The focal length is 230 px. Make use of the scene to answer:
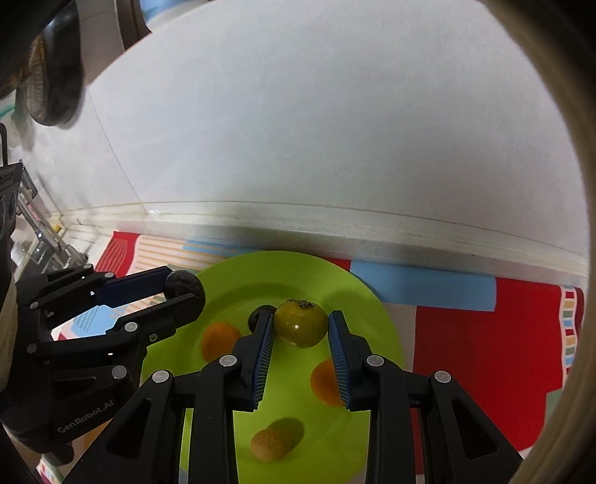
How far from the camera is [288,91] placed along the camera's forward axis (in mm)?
120

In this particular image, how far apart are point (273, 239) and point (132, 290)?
5.38 inches

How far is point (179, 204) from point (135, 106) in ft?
0.42

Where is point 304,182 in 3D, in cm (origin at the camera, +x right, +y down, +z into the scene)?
(0.3, -5.9, 17.9)

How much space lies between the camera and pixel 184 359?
0.17 m

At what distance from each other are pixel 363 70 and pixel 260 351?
158 millimetres

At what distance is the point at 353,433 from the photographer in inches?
4.69

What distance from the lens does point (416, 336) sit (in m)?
0.17

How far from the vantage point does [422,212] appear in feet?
0.56

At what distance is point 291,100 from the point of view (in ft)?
0.41

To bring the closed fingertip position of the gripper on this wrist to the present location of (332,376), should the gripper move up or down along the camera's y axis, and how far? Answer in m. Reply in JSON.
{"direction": "down", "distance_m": 0.042}

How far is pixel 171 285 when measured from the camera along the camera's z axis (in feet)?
0.43

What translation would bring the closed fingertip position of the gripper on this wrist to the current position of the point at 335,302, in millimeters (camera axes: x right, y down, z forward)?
(26, 2, 56)

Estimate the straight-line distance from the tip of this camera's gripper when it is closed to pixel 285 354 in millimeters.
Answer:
61

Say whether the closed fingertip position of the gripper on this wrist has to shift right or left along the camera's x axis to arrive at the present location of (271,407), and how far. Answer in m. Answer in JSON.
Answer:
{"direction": "left", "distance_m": 0.024}

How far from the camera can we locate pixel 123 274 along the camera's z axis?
0.820 feet

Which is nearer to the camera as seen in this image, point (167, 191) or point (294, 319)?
point (294, 319)

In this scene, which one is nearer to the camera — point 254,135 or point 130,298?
point 130,298

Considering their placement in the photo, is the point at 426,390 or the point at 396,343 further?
the point at 396,343

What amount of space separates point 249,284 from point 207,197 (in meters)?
0.10

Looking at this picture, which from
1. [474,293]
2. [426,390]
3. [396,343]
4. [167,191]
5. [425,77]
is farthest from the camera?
[167,191]

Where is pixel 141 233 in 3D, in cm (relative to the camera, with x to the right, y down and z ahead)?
(-23.4, -3.3, 27.5)

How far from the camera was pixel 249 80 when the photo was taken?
11.7 centimetres

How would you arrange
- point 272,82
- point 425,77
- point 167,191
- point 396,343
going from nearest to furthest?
point 425,77
point 272,82
point 396,343
point 167,191

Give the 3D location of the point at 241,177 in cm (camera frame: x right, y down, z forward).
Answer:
(-5.2, -6.9, 18.8)

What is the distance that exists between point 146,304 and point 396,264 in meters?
0.27

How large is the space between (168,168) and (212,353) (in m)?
0.18
